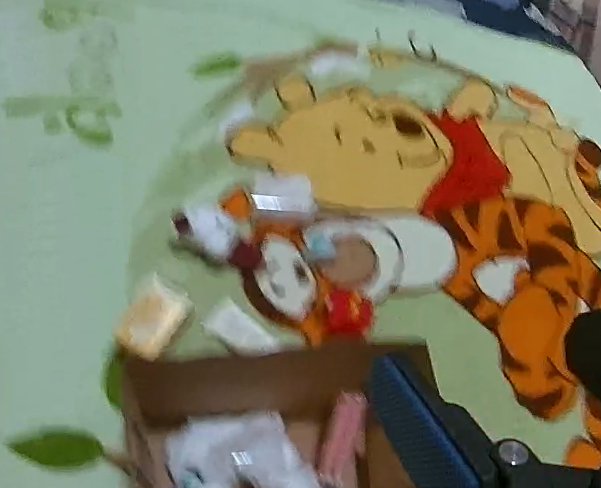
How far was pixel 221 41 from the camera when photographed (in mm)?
745

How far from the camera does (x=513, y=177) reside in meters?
0.707

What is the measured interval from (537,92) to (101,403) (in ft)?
3.355

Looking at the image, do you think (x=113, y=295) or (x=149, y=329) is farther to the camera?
(x=113, y=295)

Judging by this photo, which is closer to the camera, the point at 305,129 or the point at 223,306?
the point at 223,306

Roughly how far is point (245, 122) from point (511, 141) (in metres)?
0.489

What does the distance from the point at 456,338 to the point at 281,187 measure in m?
0.283

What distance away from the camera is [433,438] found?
0.281ft

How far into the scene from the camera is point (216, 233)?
48.7 centimetres

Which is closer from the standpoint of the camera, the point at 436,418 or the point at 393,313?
the point at 436,418

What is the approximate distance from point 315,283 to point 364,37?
554mm

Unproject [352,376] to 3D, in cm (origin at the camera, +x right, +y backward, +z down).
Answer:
(4.6, -36.5, 10.8)

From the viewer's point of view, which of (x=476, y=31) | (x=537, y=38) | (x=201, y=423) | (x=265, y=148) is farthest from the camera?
(x=537, y=38)

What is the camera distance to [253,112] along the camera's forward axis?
65.8cm

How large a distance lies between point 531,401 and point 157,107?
657 mm

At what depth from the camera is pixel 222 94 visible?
667 millimetres

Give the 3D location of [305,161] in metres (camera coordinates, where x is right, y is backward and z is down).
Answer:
(0.009, -0.624, -0.113)

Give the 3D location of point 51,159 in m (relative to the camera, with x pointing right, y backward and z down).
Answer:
(-0.327, -0.533, -0.113)

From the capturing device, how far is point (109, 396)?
40.2 centimetres

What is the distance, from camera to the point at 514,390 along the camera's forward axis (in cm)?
50.4

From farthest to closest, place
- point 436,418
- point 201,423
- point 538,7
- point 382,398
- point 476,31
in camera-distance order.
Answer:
point 538,7 → point 476,31 → point 201,423 → point 382,398 → point 436,418

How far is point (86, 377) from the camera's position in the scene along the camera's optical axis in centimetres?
40.6

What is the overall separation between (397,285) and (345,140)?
9.23 inches
